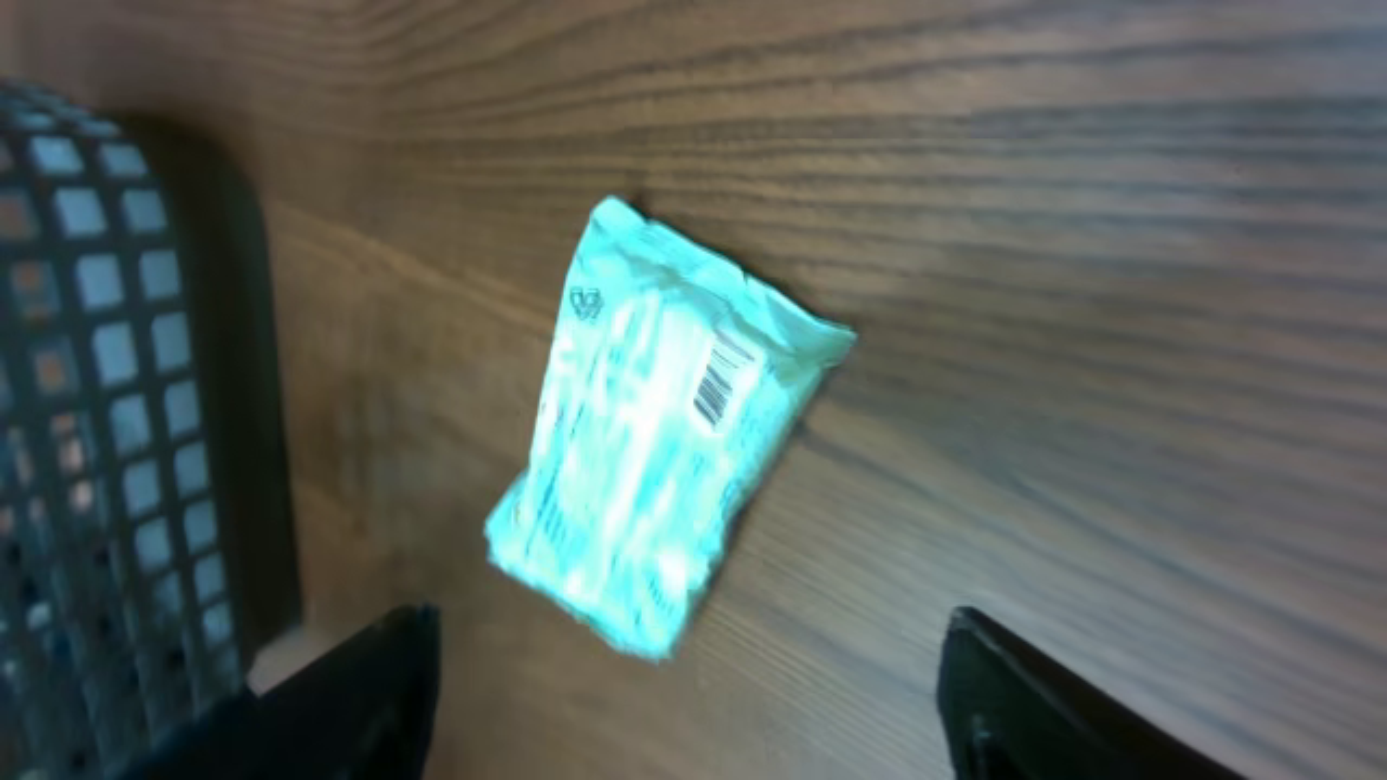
- To pick up the teal packet, how wide is it across (cm)?
- 7.1 cm
